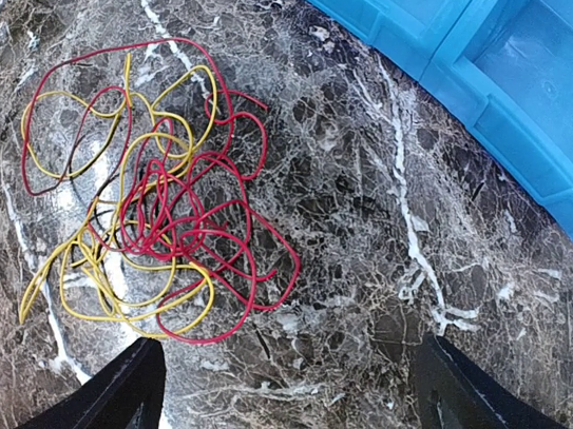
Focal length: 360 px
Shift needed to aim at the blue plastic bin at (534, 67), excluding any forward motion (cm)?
Adjust 20.7 centimeters right and 6.3 centimeters up.
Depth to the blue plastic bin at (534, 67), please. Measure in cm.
Looks like 24.9 centimeters.
